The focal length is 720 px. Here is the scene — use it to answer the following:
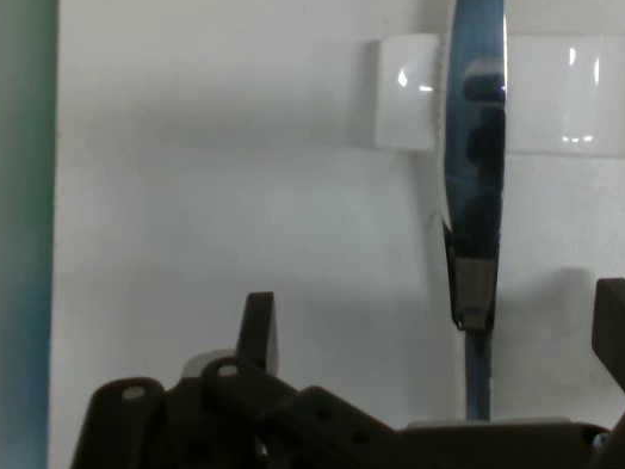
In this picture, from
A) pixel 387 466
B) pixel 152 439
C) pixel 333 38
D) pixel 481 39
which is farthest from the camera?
pixel 333 38

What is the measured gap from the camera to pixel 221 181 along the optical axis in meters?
0.23

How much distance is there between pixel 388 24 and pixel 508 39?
0.140 ft

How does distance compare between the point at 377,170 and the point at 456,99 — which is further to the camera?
the point at 377,170

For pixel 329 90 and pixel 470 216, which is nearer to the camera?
pixel 470 216

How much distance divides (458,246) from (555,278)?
0.04m

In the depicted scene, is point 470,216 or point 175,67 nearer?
point 470,216

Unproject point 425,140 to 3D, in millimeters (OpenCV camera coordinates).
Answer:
(33, -27, 208)

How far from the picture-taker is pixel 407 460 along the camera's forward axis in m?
0.10

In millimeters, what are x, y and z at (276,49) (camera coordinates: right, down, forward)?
(-11, -59, 227)

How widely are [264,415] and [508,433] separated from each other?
3.9cm

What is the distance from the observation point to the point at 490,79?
188 mm

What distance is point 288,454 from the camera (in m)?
0.12

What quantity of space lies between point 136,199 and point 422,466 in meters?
0.17

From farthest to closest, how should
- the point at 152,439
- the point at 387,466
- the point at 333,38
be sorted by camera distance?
the point at 333,38
the point at 152,439
the point at 387,466

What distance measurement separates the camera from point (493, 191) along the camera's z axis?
19.3 centimetres

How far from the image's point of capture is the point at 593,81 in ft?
0.62

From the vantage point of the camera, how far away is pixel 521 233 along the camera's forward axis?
0.718 ft

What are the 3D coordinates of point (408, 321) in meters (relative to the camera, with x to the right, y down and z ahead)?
(0.030, 0.028, 0.229)

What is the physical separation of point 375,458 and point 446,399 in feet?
0.44

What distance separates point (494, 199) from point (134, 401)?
0.363 ft

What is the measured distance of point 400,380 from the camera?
0.23 meters

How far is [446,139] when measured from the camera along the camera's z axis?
0.637ft
